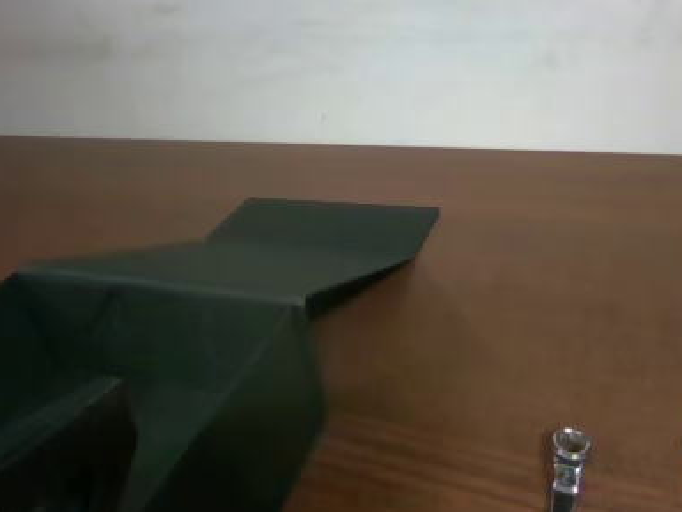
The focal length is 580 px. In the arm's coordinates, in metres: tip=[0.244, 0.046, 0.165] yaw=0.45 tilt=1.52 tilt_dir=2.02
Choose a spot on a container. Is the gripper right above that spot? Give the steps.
Container: pixel (167, 325)
Where the gripper would land: below the picture
Gap right in the picture ≈ -0.153 m
Gap up in the picture ≈ 0.189 m
Picture right, in the arm's axes = (cos(yaw), sin(yaw)) = (cos(0.45), sin(0.45)) = (0.900, 0.435)
Picture up, in the arm's axes = (-sin(yaw), cos(yaw)) = (-0.435, 0.900)
Move = gap right × picture right + gap up × picture up = -0.153 × (0.900, 0.435) + 0.189 × (-0.435, 0.900) = (-0.220, 0.104) m
Target = tip + move = (0.244, 0.046) + (-0.220, 0.104) = (0.024, 0.150) m
Length of the move = √((-0.220)² + 0.104²) = 0.243 m
Lined up (within 0.02 m)? 0.243 ≥ 0.02, so no
